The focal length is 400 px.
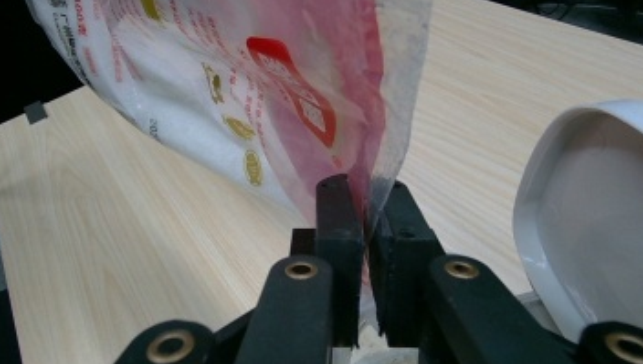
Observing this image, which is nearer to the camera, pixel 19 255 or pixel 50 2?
pixel 50 2

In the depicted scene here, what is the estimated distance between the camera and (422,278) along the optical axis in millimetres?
74

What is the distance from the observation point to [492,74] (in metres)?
0.407

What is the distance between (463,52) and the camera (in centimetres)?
44.1

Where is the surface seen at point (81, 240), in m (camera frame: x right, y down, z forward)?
(-0.202, 0.049, 0.332)

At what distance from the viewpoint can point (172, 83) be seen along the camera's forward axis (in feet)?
0.548

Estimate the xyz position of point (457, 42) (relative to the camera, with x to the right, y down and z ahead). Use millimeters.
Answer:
(156, -159, 454)

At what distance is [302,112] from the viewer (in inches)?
5.21

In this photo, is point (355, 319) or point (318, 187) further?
point (318, 187)

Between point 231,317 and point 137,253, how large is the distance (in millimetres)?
103

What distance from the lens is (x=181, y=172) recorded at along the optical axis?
371mm

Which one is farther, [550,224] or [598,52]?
[598,52]

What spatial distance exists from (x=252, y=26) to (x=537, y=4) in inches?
73.37

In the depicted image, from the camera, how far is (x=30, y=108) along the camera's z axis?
489 millimetres

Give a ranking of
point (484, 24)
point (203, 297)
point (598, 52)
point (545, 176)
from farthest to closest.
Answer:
1. point (484, 24)
2. point (598, 52)
3. point (203, 297)
4. point (545, 176)

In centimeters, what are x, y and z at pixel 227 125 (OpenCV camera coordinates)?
(-4.0, -2.4, 17.0)

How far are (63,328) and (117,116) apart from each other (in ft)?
0.826

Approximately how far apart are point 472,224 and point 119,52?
0.246 m

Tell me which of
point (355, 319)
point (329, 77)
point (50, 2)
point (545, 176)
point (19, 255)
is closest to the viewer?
point (355, 319)

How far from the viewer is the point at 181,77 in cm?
16.5

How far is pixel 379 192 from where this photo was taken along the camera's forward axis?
0.314ft

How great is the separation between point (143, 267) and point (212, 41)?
22.0 cm
